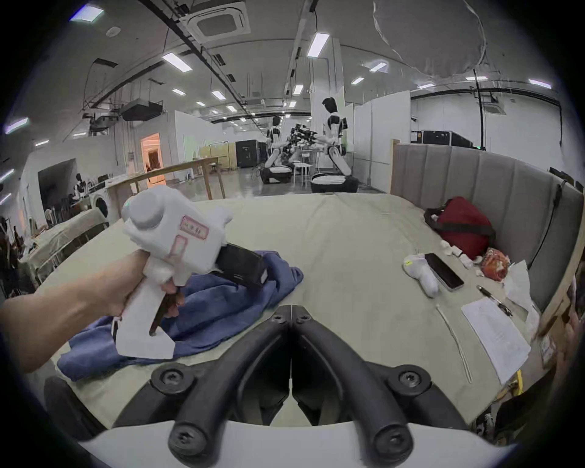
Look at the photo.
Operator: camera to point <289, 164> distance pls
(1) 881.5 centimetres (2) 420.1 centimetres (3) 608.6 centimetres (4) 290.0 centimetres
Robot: 2
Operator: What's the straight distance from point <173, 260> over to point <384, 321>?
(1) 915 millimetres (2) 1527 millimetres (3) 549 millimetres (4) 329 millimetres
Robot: 4
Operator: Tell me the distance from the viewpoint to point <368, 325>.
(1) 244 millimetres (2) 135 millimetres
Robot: 1
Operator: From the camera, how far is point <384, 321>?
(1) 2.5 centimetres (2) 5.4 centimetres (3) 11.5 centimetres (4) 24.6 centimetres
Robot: 4
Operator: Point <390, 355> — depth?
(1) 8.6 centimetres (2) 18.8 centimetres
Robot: 2
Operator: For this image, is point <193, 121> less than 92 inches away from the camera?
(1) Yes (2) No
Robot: 2
